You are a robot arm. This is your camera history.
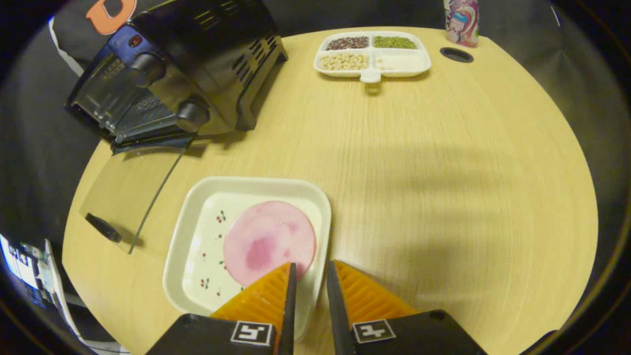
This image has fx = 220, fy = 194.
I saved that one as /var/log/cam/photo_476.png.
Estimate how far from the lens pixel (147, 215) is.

0.232 m

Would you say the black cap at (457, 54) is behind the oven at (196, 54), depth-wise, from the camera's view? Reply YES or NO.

YES

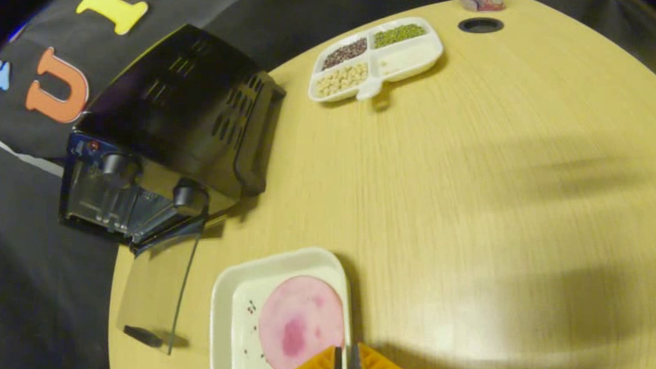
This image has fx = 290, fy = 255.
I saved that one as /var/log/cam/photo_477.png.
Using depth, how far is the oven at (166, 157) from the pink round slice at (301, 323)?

0.183 m

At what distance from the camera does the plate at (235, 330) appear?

0.202 m

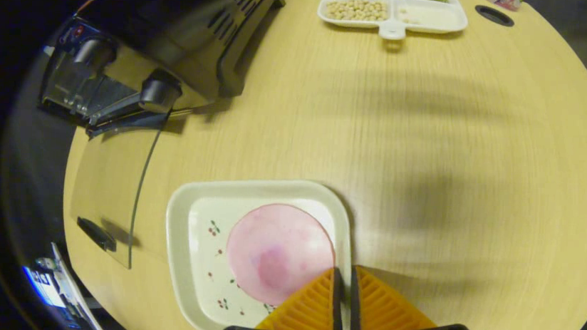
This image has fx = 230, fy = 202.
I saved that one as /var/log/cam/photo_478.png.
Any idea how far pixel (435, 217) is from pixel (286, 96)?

0.156 m

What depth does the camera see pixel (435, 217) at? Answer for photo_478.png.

0.123 m

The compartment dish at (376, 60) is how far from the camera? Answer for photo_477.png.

0.273 m

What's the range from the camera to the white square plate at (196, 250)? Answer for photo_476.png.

0.179 m

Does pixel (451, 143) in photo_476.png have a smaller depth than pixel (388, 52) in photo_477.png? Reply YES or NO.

YES

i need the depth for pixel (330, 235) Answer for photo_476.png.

0.159 m

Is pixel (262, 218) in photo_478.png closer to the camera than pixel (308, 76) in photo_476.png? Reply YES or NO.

YES

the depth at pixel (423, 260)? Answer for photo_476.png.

0.131 m

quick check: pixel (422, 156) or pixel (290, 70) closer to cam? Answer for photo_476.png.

pixel (422, 156)

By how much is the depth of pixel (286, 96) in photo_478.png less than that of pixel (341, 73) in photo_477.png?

0.107 m

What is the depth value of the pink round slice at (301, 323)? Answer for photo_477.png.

0.164 m

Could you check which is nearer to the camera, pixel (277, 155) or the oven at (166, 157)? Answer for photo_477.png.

the oven at (166, 157)

